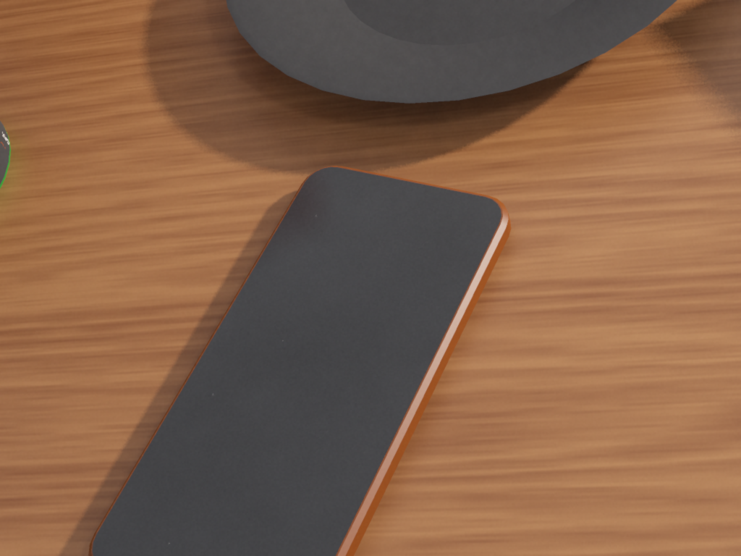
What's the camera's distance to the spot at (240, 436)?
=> 39.6 cm
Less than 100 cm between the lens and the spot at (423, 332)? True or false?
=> True
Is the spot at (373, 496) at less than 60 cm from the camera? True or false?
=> True
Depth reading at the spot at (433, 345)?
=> 39.7 cm
